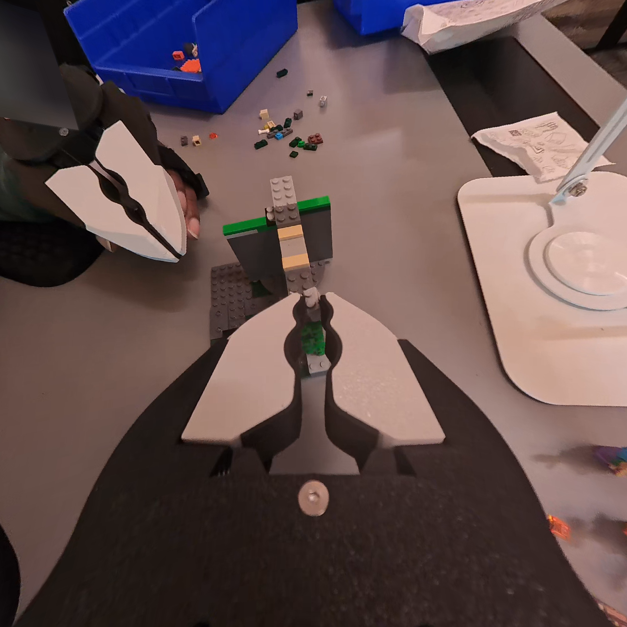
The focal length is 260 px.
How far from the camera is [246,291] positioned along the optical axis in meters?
0.25

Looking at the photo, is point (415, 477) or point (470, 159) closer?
point (415, 477)

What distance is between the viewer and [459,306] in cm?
22.5

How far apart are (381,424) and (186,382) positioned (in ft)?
0.19

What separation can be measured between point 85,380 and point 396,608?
0.943 feet

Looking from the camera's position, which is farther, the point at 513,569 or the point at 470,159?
the point at 470,159

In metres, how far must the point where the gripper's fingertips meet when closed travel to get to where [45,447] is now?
0.25

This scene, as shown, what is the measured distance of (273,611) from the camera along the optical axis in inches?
1.48

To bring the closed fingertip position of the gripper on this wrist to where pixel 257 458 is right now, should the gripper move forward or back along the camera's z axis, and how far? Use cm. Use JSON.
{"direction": "back", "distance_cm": 8.5}

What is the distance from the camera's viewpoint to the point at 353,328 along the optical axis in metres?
0.10

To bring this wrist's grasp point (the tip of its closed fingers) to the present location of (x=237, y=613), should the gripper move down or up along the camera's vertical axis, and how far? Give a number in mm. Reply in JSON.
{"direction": "down", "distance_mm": 51}

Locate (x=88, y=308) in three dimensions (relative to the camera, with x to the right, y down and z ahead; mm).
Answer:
(-226, -5, 264)

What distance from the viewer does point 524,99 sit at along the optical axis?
33.2 cm

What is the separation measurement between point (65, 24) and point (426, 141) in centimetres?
122.8

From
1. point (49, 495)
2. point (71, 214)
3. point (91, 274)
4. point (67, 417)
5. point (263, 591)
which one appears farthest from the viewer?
point (91, 274)

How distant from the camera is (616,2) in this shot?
5.846 feet

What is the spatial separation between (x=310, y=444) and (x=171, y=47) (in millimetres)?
673

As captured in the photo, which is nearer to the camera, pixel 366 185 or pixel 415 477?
pixel 415 477

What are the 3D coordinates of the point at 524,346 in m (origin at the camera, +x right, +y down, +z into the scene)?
(0.162, 0.025, 0.202)

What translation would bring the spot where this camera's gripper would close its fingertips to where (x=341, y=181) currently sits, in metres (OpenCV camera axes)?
(0.032, -0.145, 0.161)

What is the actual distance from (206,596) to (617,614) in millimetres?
220

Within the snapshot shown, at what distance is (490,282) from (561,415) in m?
0.11

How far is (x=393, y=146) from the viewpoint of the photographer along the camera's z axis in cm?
32.0

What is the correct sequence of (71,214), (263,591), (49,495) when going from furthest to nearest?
(49,495) > (71,214) > (263,591)

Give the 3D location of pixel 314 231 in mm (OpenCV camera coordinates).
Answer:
(1, -67, 213)

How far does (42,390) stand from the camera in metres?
0.23

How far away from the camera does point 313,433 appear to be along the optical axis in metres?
0.20
